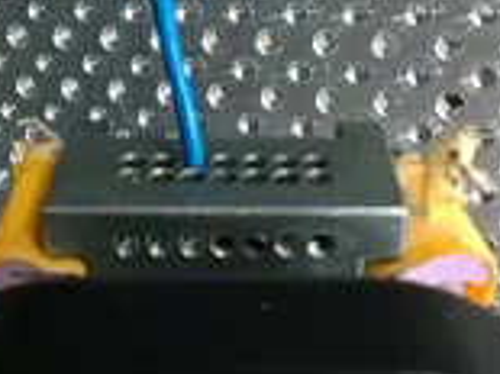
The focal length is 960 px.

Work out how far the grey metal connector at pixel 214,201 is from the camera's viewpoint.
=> 11.7 cm
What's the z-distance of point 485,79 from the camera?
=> 30.5 cm
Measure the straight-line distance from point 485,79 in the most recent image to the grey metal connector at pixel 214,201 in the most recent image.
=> 20.7 cm
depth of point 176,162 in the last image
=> 12.5 cm
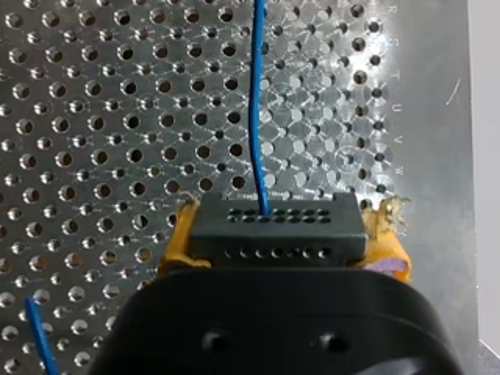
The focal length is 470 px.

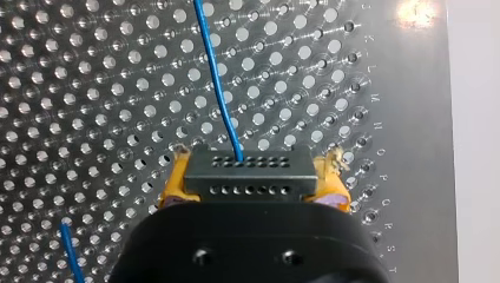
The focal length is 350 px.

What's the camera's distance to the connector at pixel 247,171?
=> 11.8 cm
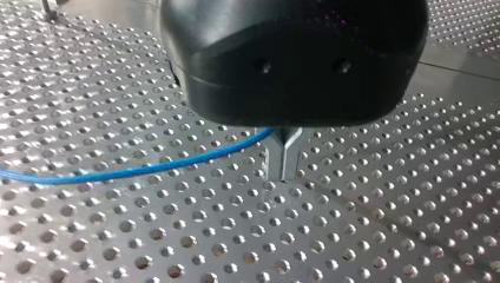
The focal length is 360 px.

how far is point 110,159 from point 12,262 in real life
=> 8.9 cm
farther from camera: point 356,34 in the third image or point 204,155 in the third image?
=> point 356,34 in the third image
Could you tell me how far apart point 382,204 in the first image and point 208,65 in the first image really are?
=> 22.6 cm
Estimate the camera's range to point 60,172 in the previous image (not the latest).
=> 29.2 cm
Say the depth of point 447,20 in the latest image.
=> 51.8 cm
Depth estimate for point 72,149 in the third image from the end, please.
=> 28.3 cm
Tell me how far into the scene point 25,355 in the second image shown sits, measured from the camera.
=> 28.6 cm
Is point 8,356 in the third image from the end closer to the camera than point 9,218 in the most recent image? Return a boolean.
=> false
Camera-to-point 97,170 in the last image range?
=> 25.6 cm
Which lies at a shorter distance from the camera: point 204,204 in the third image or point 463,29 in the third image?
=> point 204,204 in the third image
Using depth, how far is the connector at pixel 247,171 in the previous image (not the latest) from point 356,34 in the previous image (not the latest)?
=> 16.3 cm
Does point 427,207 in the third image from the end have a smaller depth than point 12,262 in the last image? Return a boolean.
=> false
